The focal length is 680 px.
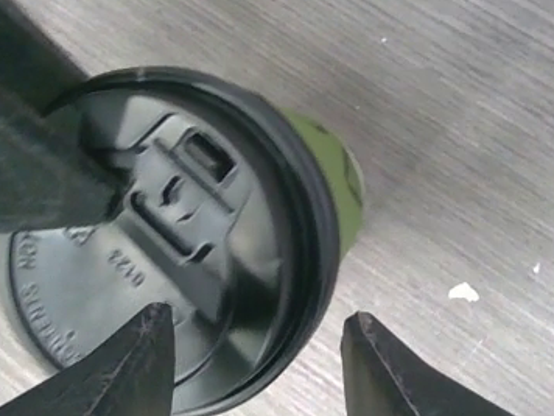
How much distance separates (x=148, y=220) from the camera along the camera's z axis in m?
0.157

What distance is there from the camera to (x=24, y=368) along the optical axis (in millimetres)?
328

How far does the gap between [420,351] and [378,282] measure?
0.102ft

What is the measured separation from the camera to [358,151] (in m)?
0.257

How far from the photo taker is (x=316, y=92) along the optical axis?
0.851 ft

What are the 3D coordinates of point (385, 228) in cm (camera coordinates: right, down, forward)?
(4.1, 0.8, 25.7)

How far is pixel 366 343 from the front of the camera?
0.117 metres

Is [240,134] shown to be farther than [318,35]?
No

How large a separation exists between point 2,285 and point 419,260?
15.0 cm

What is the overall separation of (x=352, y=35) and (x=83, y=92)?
0.396ft

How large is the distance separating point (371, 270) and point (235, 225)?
0.405ft

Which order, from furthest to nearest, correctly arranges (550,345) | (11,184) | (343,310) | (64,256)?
1. (343,310)
2. (550,345)
3. (64,256)
4. (11,184)

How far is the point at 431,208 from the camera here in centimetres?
25.0

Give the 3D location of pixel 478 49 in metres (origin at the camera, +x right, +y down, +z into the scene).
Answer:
(0.070, -0.055, 0.238)

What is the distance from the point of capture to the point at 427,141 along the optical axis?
24.8 cm

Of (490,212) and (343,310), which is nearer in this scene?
(490,212)

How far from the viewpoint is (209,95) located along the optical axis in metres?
0.156

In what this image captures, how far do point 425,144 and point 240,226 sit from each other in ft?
0.396

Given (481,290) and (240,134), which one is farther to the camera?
(481,290)

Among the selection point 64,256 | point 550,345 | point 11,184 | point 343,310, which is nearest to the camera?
point 11,184

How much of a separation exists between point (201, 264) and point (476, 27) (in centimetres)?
14.2

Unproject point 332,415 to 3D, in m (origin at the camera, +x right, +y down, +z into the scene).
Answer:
(0.023, 0.086, 0.276)

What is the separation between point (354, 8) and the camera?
9.87 inches
